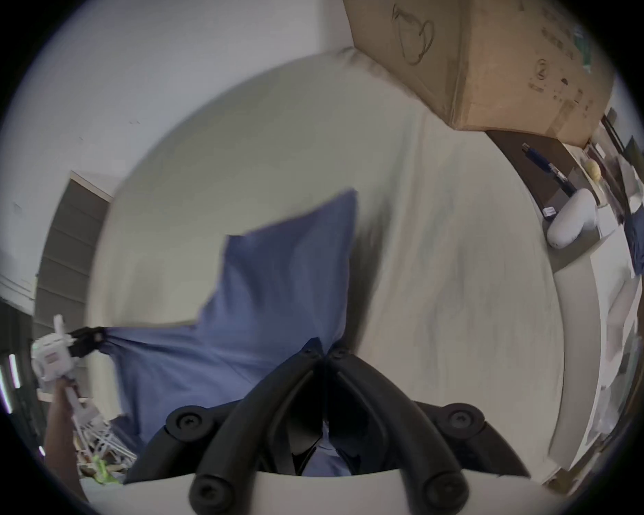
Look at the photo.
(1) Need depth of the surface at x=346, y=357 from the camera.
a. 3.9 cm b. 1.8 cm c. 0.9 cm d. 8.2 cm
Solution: d
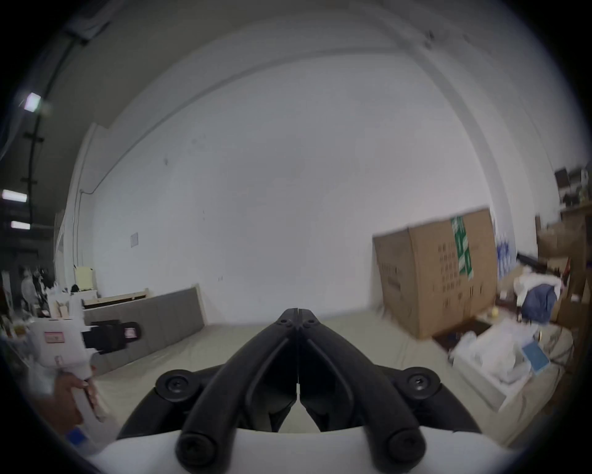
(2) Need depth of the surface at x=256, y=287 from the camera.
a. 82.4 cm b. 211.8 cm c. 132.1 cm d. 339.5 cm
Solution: c
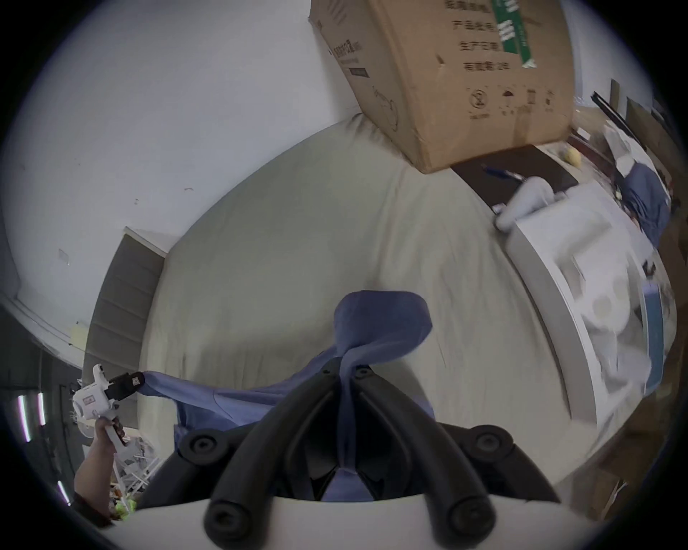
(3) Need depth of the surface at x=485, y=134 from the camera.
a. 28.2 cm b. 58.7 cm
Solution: a
